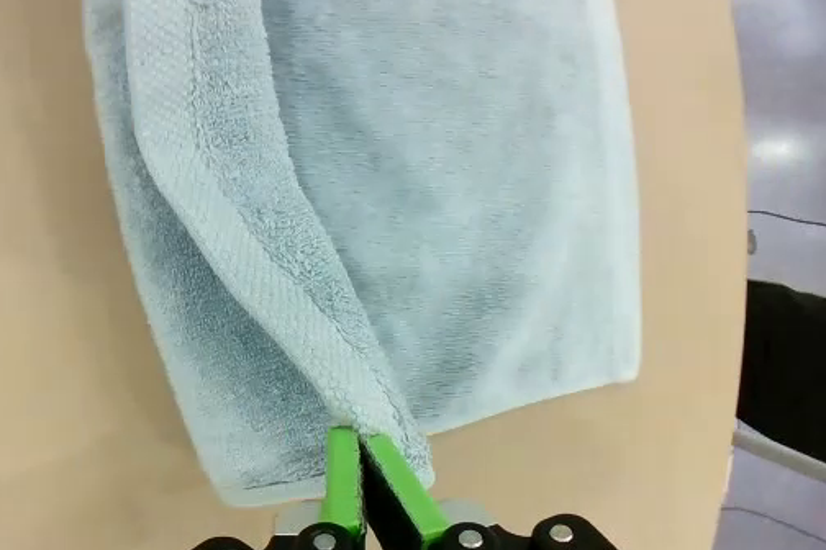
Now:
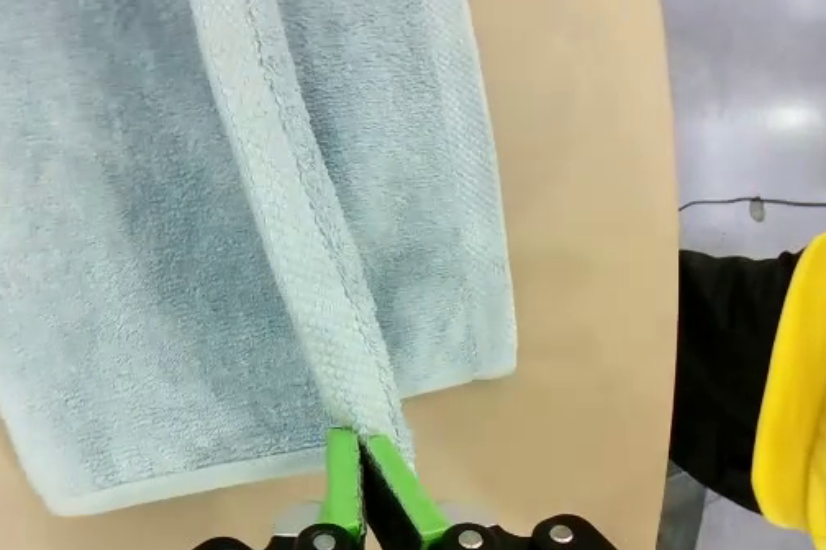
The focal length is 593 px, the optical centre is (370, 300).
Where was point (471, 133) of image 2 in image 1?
[621, 198]
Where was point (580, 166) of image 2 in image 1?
[684, 223]
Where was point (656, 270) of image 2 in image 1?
[725, 300]
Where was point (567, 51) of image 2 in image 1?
[678, 137]
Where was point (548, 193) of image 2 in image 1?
[664, 243]
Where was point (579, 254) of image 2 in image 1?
[680, 287]
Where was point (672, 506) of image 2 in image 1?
hidden
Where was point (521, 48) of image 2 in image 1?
[652, 135]
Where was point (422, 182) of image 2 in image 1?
[592, 233]
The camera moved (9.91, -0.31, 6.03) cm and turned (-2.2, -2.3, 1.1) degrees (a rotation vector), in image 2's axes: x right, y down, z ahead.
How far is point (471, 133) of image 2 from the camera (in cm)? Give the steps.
Match in image 1: (621, 198)
Lens distortion: too large to triangulate
Depth by eye: about 21.0 cm
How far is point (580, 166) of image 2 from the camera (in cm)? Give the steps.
Match in image 1: (684, 223)
Lens distortion: too large to triangulate
Depth by eye: about 22.7 cm
